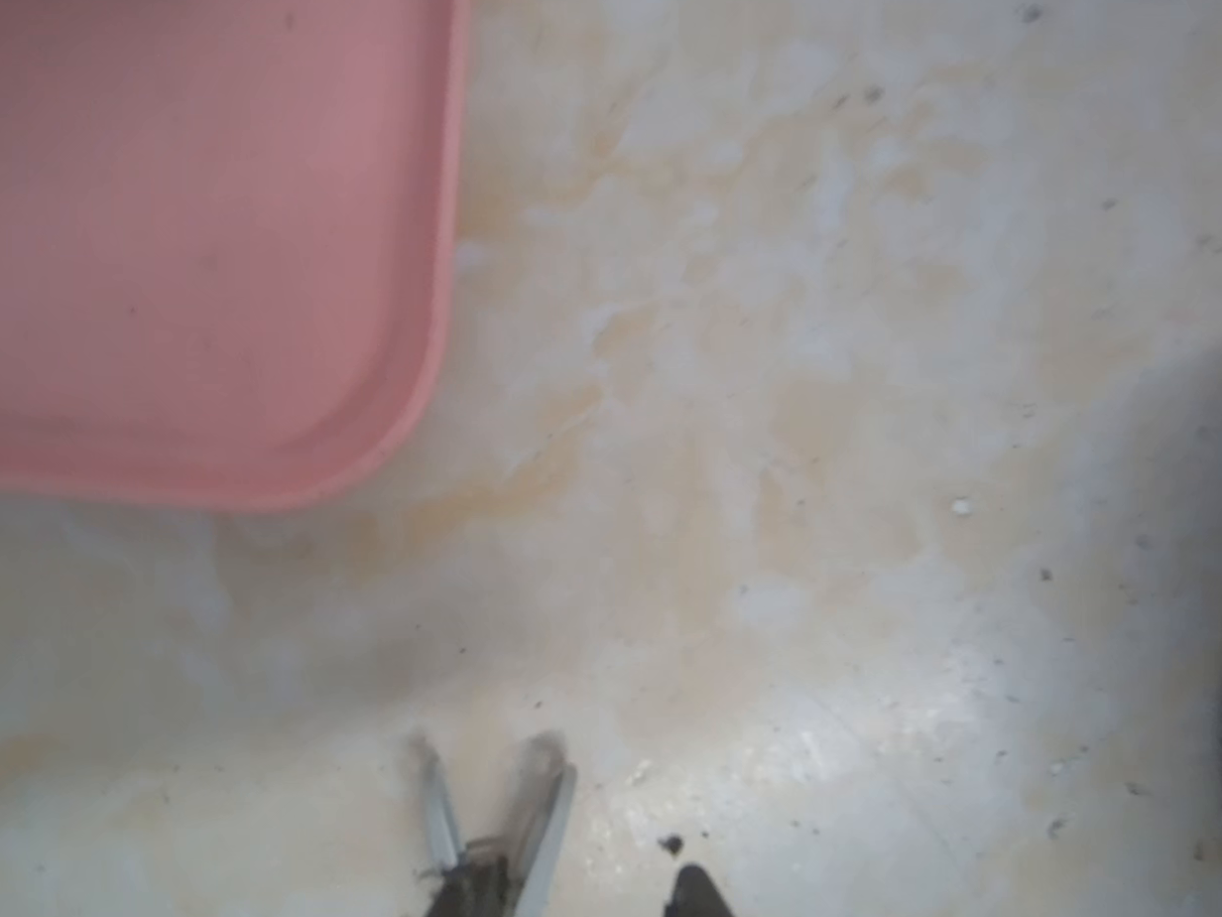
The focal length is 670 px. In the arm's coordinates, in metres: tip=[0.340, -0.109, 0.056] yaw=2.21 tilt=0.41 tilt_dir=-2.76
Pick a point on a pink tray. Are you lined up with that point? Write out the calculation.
Pink tray: at (3, 225)
Where the gripper would land: (534, 744)
Offset right in the picture ≈ -0.092 m
Offset up in the picture ≈ 0.094 m
Picture right, in the arm's axes = (cos(yaw), sin(yaw)) = (cos(2.21), sin(2.21)) = (-0.597, 0.803)
Picture up, in the arm's axes = (-sin(yaw), cos(yaw)) = (-0.803, -0.597)
Move = offset right × picture right + offset up × picture up = -0.092 × (-0.597, 0.803) + 0.094 × (-0.803, -0.597) = (-0.021, -0.130) m
New position = tip + move = (0.340, -0.109) + (-0.021, -0.130) = (0.319, -0.239) m
Length of the move = √((-0.021)² + (-0.130)²) = 0.132 m
Lined up (within 0.02 m)? 0.132 ≥ 0.02, so no
